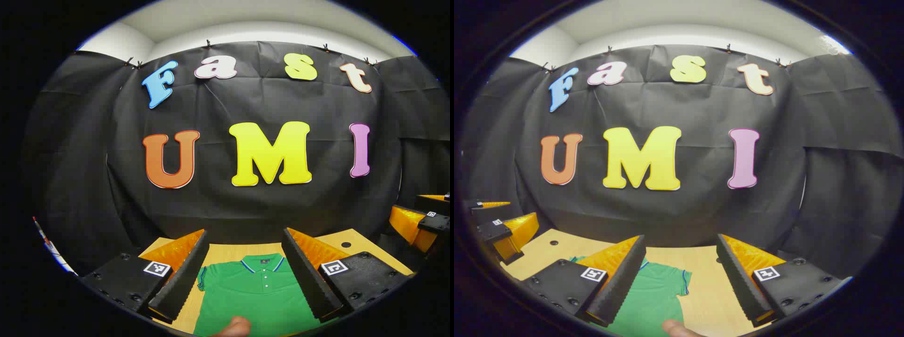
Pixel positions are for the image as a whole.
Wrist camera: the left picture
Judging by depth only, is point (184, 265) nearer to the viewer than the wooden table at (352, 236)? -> Yes
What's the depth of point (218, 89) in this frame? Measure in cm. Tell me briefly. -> From the viewpoint of this photo, point (218, 89) is 61.9 cm away.
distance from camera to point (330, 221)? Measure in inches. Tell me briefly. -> In camera coordinates, point (330, 221) has a depth of 21.2 in.
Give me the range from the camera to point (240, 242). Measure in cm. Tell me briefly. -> From the viewpoint of this photo, point (240, 242) is 62.5 cm away.
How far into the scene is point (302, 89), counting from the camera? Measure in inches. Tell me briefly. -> Point (302, 89) appears at a camera distance of 22.5 in.
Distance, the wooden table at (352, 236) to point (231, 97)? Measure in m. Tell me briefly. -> As the crow flies, the wooden table at (352, 236) to point (231, 97) is 0.960 m.
